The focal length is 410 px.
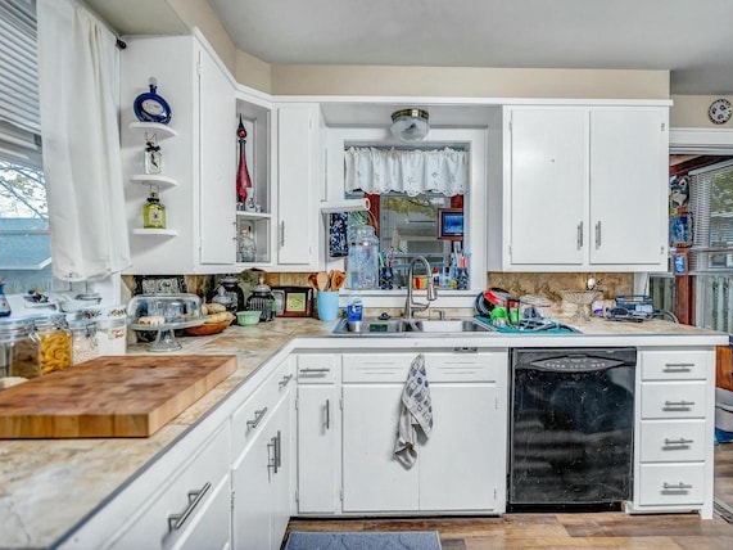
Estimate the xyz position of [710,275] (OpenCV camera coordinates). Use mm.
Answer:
(3185, 6, 3653)

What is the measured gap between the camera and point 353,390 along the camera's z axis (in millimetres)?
2009

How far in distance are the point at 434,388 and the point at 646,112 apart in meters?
2.04

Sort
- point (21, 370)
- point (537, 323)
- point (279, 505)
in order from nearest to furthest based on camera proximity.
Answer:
point (21, 370)
point (279, 505)
point (537, 323)

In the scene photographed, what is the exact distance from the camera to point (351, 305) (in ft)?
8.11

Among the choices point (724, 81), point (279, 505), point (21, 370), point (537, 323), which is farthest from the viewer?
point (724, 81)

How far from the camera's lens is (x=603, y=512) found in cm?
206

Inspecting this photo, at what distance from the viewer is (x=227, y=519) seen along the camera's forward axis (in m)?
1.15

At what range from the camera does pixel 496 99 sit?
2403 mm

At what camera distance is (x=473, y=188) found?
8.98 feet

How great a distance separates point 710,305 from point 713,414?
89.7 inches

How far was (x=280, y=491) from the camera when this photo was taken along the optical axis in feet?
5.78

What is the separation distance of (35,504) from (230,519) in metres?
0.68

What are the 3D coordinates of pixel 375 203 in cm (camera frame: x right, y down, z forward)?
(7, -50, 285)

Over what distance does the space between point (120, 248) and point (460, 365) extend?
157cm

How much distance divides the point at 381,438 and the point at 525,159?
1760mm

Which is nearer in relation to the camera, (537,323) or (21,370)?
(21,370)

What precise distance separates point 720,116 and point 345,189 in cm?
267

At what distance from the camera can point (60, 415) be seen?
2.74 feet

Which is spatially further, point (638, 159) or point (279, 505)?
point (638, 159)

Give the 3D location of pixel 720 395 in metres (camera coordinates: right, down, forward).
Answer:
(2.94, 1.00, 3.28)

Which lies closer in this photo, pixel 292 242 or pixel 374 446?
pixel 374 446

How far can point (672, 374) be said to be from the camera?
200 cm
